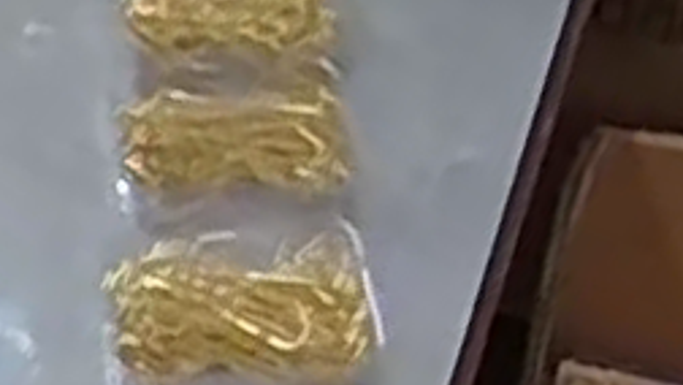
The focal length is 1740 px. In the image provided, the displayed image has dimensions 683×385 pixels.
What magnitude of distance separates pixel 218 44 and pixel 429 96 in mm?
76

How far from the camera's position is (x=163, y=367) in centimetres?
49.8

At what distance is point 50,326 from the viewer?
1.682 ft

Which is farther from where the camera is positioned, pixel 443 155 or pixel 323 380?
pixel 443 155

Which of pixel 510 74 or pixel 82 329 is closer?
pixel 82 329

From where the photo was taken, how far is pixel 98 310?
50.8 cm

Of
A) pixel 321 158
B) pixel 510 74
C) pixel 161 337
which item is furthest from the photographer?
pixel 510 74

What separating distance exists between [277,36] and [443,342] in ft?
0.461

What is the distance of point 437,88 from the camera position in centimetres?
61.3

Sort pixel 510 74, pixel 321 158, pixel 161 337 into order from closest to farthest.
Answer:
pixel 161 337
pixel 321 158
pixel 510 74

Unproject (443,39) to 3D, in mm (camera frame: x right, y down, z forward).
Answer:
(37, -56, 631)

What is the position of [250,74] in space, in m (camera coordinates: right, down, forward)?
(-0.031, -0.041, 0.599)

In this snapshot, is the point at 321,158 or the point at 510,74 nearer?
the point at 321,158

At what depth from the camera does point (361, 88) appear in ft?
1.976

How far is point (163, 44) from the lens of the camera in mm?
609

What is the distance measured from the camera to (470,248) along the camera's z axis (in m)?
0.561

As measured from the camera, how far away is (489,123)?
0.602 meters

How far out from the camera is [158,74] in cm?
60.3

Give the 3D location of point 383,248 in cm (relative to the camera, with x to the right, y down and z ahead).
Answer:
(1.3, 1.7, 54.7)

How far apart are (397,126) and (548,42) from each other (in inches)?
3.32

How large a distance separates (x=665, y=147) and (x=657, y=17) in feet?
0.357

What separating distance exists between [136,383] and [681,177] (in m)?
0.305
